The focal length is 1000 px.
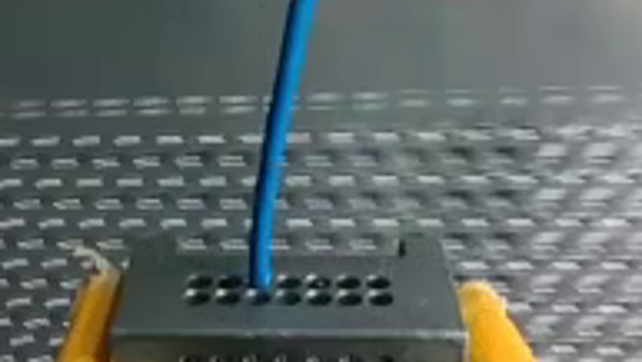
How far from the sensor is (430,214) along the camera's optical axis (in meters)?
0.45

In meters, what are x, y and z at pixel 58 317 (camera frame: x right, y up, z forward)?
(-0.128, -0.067, 0.485)

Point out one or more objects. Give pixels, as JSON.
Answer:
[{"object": "grey connector", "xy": [284, 303]}]

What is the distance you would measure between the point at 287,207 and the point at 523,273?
11.0 centimetres

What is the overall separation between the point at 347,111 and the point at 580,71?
100mm

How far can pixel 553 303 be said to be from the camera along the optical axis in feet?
1.50

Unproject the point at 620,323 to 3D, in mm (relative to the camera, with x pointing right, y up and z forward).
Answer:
(133, -64, 456)

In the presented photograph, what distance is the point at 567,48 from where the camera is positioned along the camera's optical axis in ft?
1.40

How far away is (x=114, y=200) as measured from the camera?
46.7 cm

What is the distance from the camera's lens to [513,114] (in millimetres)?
437

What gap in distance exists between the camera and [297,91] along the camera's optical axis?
44.5cm

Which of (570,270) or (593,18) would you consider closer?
(593,18)

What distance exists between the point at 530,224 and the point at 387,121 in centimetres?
7.8

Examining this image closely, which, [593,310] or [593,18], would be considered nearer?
[593,18]

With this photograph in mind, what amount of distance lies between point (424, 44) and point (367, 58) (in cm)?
2.5

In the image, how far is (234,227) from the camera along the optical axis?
464 millimetres

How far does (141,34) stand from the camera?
1.463 ft
